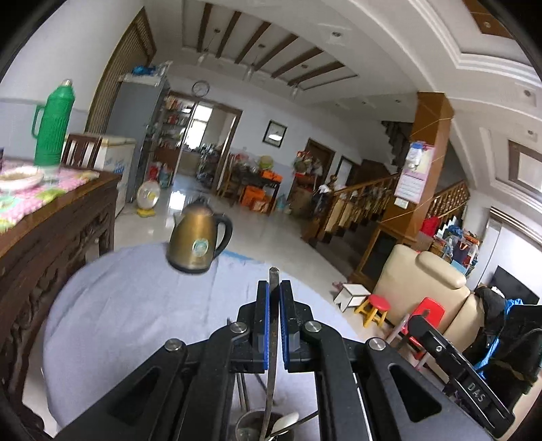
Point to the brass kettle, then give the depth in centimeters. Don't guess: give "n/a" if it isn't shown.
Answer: [198, 239], 60 cm
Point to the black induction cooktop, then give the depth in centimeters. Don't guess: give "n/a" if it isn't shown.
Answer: n/a
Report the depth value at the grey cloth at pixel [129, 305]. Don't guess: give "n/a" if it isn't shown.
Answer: 39 cm
